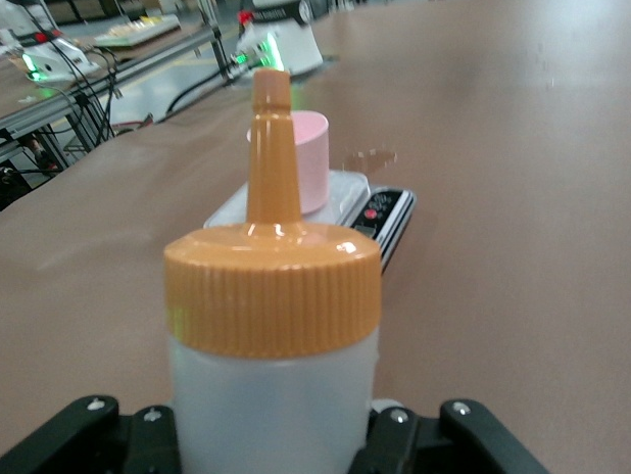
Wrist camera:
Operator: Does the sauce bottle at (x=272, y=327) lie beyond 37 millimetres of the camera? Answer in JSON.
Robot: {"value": true}
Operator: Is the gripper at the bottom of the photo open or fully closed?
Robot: It is open, with its fingers apart on either side of an object.
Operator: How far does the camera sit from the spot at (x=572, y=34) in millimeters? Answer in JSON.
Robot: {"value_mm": 785}
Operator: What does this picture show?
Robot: A squeeze bottle with an orange nozzle cap is between black gripper fingers above a brown table, with a pink cup and a digital scale behind it and robotic equipment in the background.
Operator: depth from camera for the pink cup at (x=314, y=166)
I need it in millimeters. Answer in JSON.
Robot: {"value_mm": 369}
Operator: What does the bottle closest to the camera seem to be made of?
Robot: It seems to be made of plastic.
